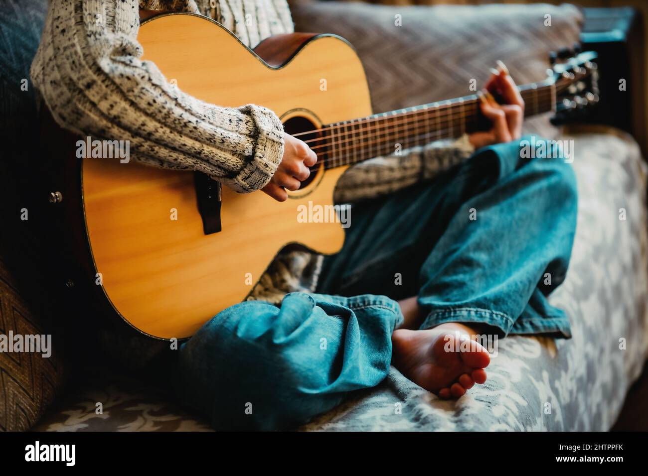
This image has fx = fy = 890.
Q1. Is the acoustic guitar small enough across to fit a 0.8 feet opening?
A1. no

